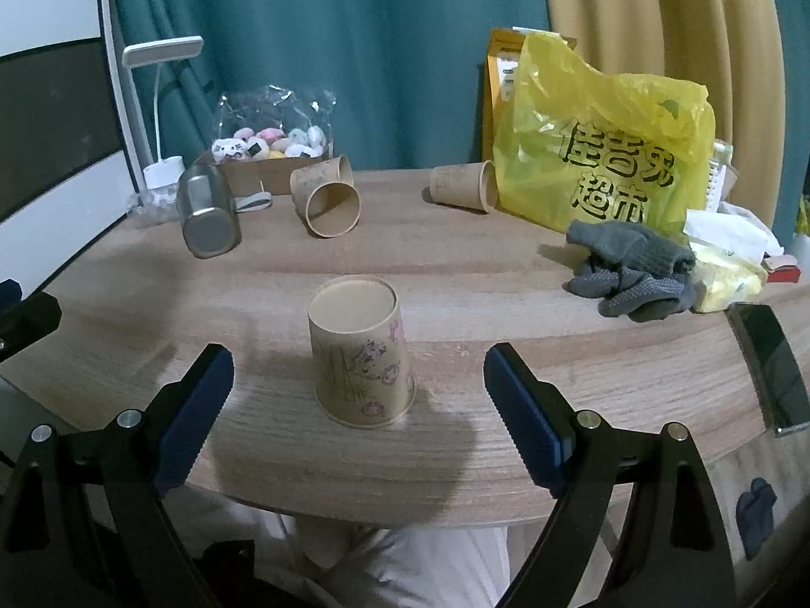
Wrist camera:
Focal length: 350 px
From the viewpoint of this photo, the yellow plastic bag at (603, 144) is 34.8 centimeters away.
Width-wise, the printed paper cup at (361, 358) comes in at 5.6 centimeters.
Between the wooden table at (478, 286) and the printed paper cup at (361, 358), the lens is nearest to the printed paper cup.
